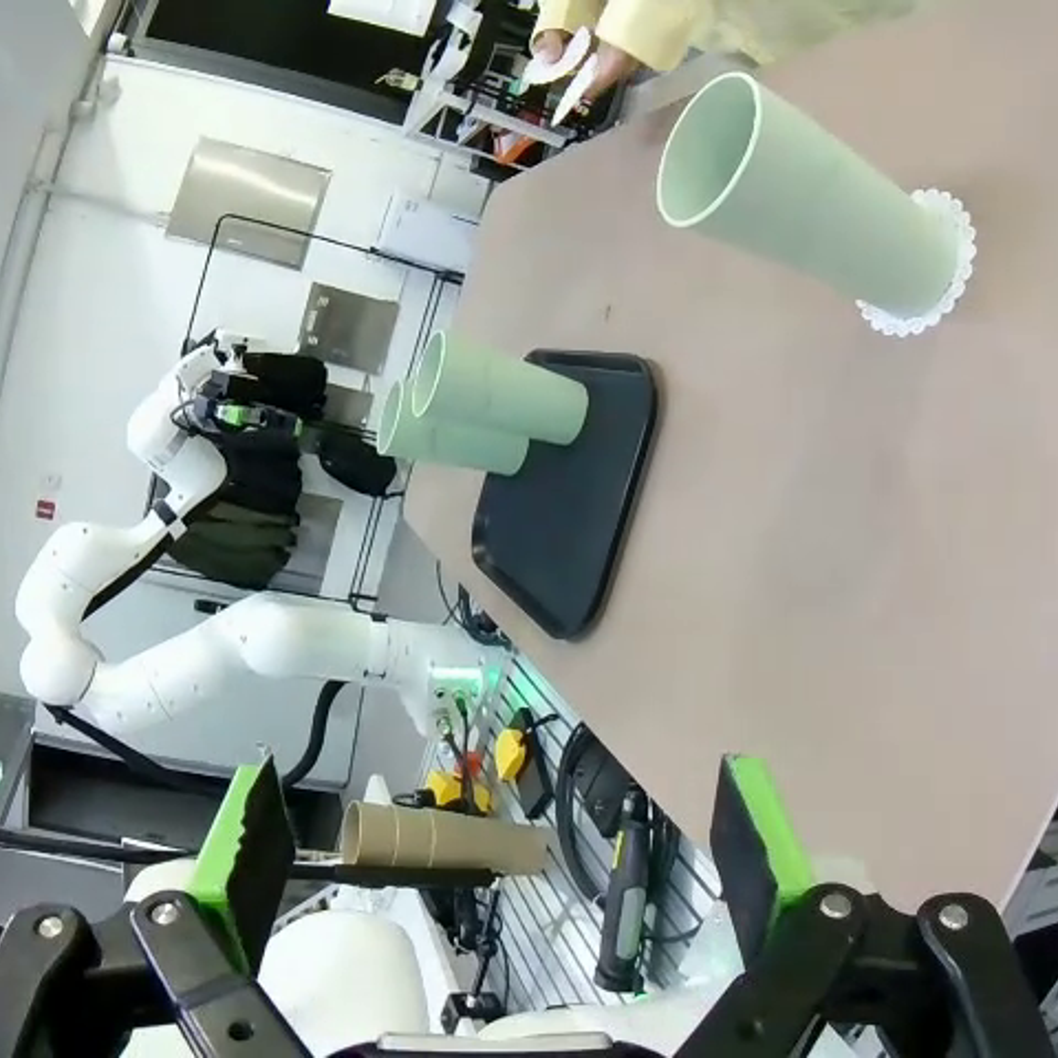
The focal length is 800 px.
Input: Imagine walking toward the camera from a point far beyond both objects along its line of sight. Which would you reach first, the tall pale mint-green plastic tumbler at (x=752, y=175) or the cup?
Output: the cup
Input: If the cup were nudged slightly to the left in the image, would the gap between it and the tall pale mint-green plastic tumbler in the photo shrink?
Output: no
Input: If the frame stays fixed, which way must the picture move to put the tall pale mint-green plastic tumbler in the centre, right or left?
Output: left
Input: Sorting by position in the frame with the lowest in the image listed first, which of the cup or the tall pale mint-green plastic tumbler comes first?
Output: the cup
Input: To crop the cup out of the photo while keeping the tall pale mint-green plastic tumbler, which edge should you trim from: top or bottom?
Output: bottom
